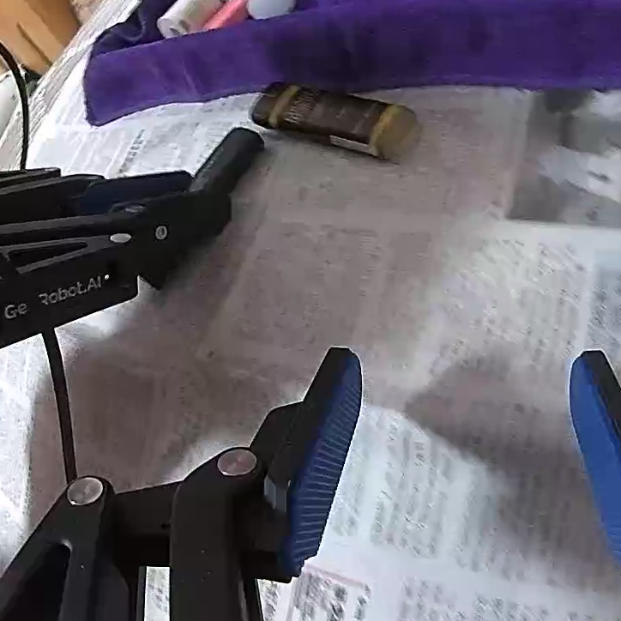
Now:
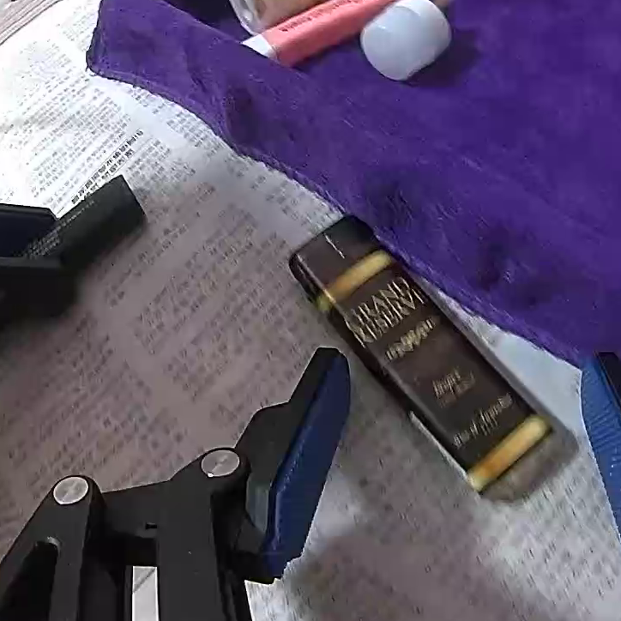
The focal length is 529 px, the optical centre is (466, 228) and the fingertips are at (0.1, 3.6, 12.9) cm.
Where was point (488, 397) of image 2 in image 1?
[364, 107]
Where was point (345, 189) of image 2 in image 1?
[266, 73]
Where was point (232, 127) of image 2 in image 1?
[197, 86]
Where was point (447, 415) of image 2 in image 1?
[346, 124]
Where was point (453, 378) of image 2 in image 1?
[344, 109]
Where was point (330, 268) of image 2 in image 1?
[269, 103]
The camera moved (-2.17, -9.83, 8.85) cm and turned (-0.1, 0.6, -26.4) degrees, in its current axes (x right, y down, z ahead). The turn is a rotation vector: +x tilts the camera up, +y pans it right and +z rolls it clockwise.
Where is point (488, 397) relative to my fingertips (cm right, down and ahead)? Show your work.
Match in image 1: (364, 107)
Lens distortion: small
Without the rotation = (364, 107) rotated by (0.1, -0.6, 26.4) degrees = (423, 72)
Parallax in y = 72 - 397 = -325 px
Pixels from centre = 72 - 228 = -156 px
Depth = (focal length × move down - pixels from centre × move ahead) / parallax = (529 × (-9.83) - (-156) × 8.85) / (-325) = (-5200.07 - (-1380.6)) / (-325) = -3819.47 / (-325) = 11.8 cm
Right of the camera = (x - centre x) × depth / focal length = (488 - 466) × 11.8 / 529 = 0.5 cm
Down from the camera = (y - centre y) × depth / focal length = (397 - 228) × 11.8 / 529 = 3.8 cm
From the fingertips = (right, down, depth) - fingertips = (0.5, 3.8, 11.8) - (0.1, 3.6, 12.9) = (0.4, 0.2, -1.1) cm
Between the fingers? yes
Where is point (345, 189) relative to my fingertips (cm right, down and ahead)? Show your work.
Match in image 1: (266, 73)
Lens distortion: too large to triangulate
Depth ≈ 13.4 cm
Right of the camera = (x - centre x) × depth / focal length = (345 - 466) × 13.4 / 529 = -3.1 cm
Down from the camera = (y - centre y) × depth / focal length = (189 - 228) × 13.4 / 529 = -1.0 cm
From the fingertips = (right, down, depth) - fingertips = (-3.1, -1.0, 13.4) - (0.1, 3.6, 12.9) = (-3.2, -4.6, 0.5) cm
Between the fingers? no
